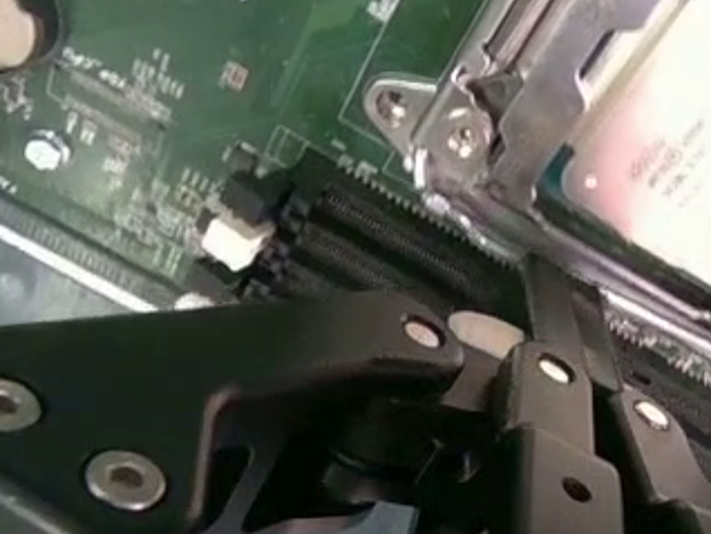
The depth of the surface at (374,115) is 15.4 cm.
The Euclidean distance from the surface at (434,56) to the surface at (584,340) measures 5.2 cm.
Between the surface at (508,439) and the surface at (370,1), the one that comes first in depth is the surface at (508,439).
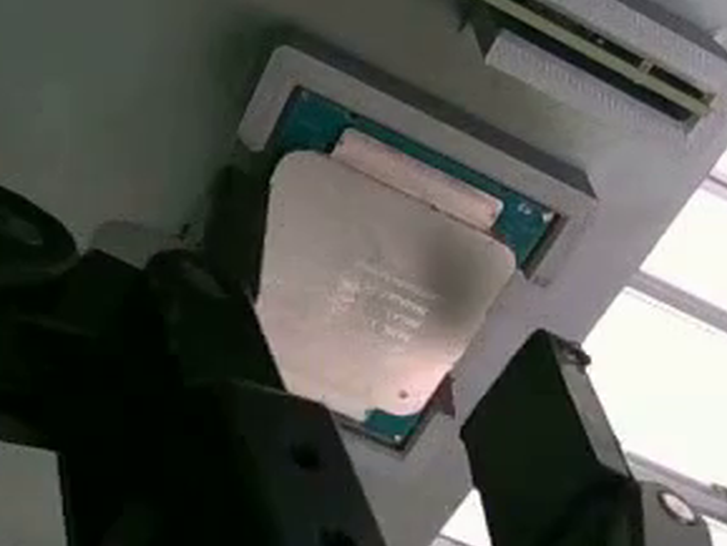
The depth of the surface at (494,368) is 19.0 cm.
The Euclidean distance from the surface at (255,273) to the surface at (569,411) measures 4.7 cm.
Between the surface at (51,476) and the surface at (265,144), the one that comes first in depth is the surface at (265,144).
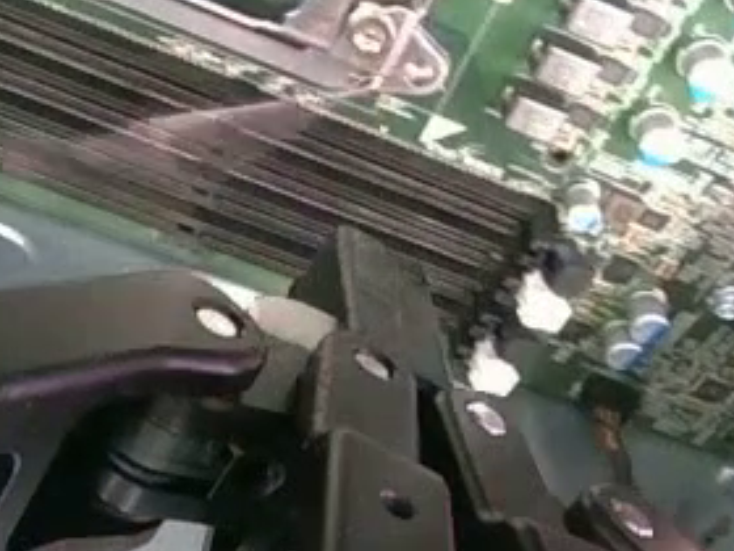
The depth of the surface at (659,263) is 22.4 cm.
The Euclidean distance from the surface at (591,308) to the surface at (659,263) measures 1.8 cm.
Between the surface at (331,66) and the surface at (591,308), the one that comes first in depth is the surface at (331,66).
